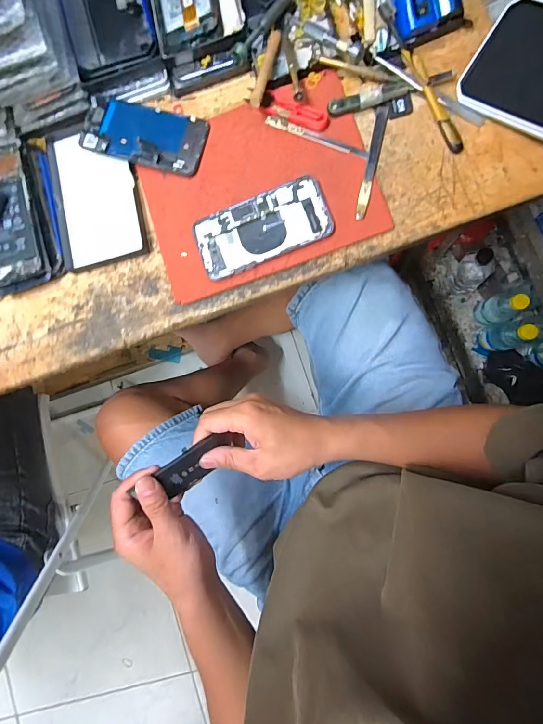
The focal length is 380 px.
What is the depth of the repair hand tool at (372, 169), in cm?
41.5
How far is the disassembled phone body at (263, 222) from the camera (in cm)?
43.1
